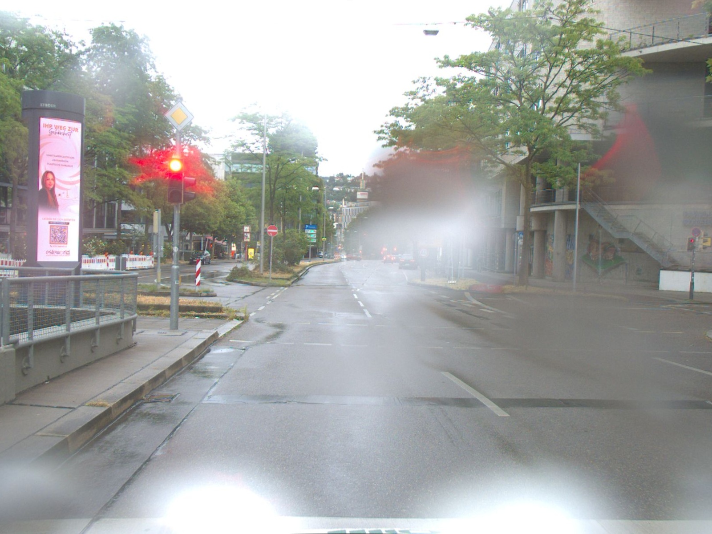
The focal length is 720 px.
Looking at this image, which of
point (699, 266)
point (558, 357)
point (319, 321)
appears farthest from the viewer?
point (699, 266)

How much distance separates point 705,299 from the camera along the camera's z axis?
105 feet

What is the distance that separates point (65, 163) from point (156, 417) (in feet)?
39.6

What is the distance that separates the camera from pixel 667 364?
37.4 ft

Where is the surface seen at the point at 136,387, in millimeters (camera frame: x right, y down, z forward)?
(-2384, 1252, 7784)

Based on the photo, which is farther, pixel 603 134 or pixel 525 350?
pixel 603 134

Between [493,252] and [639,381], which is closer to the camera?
[639,381]

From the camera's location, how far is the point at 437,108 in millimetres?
31991

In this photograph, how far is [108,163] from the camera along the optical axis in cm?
6163

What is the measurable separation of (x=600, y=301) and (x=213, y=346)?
72.1 feet

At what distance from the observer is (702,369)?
36.1ft

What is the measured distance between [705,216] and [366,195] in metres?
19.0

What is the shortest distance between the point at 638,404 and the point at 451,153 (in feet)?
122

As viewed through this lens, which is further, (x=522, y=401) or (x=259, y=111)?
(x=259, y=111)

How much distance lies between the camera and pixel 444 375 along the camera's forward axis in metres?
10.0

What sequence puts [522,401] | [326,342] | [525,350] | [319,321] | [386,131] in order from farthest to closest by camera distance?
1. [386,131]
2. [319,321]
3. [326,342]
4. [525,350]
5. [522,401]

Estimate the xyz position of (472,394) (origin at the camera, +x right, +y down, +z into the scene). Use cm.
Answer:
(137, 144, 852)

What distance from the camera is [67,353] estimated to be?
8.22 meters

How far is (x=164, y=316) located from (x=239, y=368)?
755cm

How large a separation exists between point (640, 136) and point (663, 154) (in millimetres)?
7746

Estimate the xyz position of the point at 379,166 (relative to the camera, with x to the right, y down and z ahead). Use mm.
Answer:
(1606, -6496, 48508)

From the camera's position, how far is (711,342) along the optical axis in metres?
14.9

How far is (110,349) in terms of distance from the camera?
9828mm
